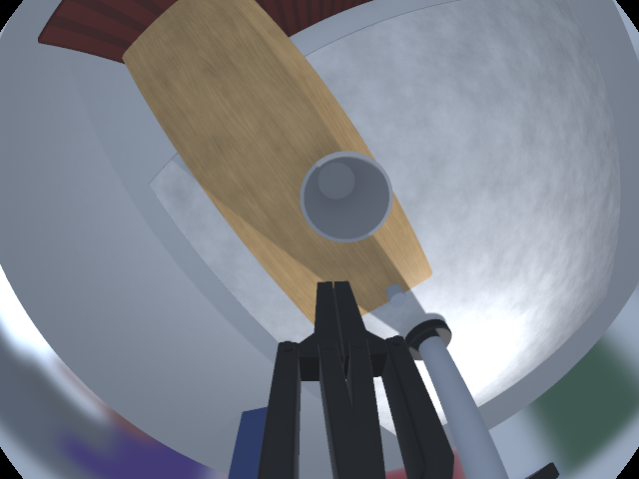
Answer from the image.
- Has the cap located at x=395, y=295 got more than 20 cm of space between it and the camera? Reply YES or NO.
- YES
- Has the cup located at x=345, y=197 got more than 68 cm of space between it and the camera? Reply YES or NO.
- NO
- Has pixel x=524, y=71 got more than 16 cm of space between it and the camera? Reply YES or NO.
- YES
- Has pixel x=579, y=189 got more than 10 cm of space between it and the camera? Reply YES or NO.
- YES
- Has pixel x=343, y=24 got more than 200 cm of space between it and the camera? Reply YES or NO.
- NO
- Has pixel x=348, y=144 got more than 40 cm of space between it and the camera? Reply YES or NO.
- NO
